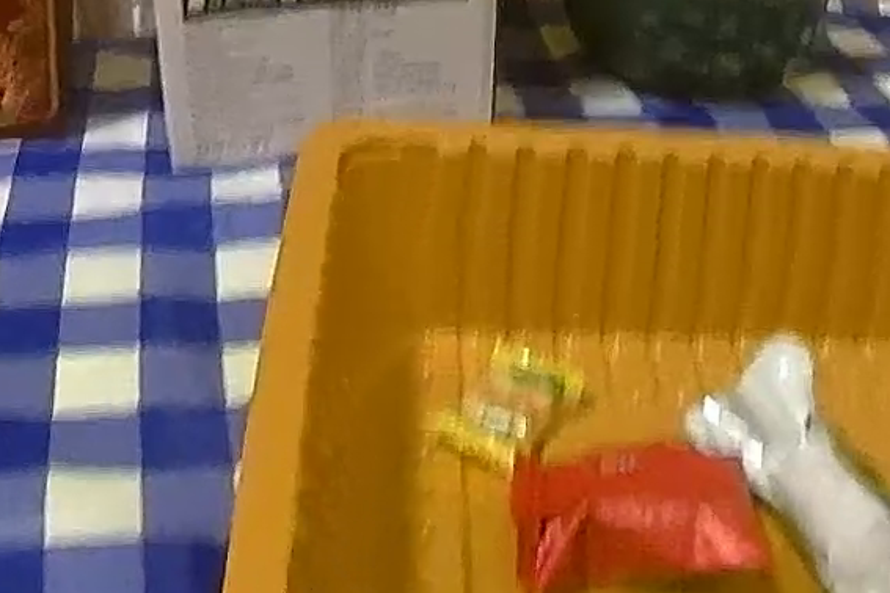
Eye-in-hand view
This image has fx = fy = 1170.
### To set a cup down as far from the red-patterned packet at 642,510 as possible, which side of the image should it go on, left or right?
Left.

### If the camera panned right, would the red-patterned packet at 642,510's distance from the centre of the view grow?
No.

